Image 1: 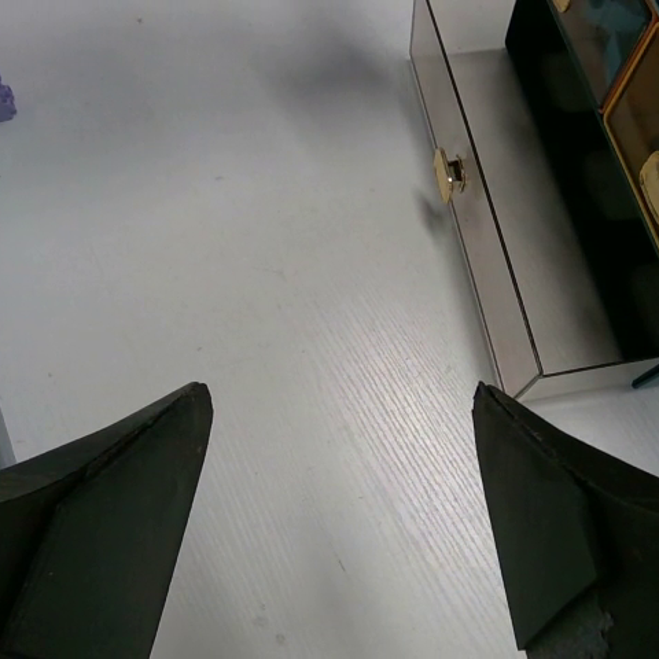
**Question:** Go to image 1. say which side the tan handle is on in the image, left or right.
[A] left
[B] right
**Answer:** B

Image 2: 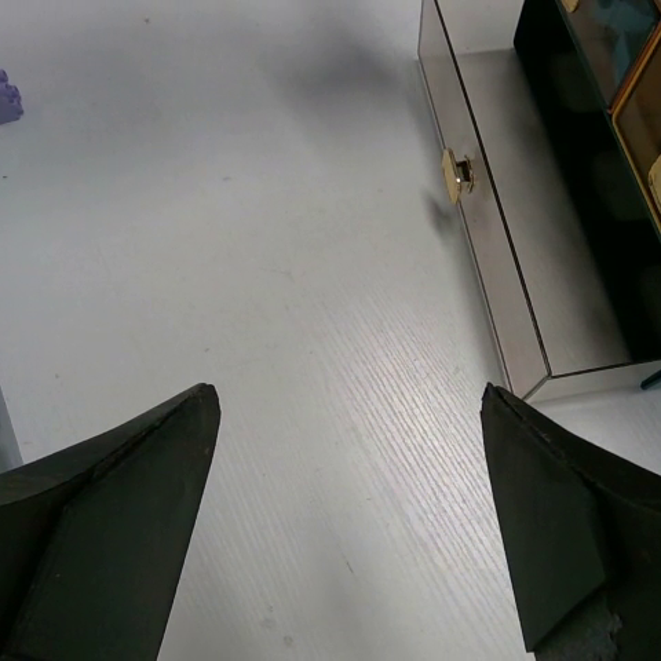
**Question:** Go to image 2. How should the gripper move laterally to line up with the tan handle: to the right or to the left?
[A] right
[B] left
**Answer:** A

